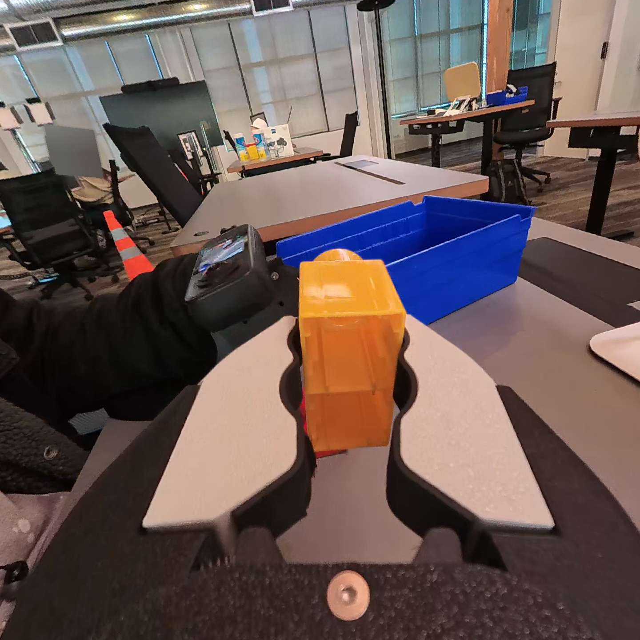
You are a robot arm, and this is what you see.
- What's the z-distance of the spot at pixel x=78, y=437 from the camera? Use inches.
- 14in
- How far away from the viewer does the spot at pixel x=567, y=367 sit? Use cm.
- 32cm
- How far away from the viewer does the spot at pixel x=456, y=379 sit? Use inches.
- 4in
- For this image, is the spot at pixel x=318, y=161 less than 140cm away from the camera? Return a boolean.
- false
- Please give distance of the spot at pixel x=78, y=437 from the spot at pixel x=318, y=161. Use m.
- 3.48m
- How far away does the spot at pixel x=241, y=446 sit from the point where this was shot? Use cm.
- 8cm
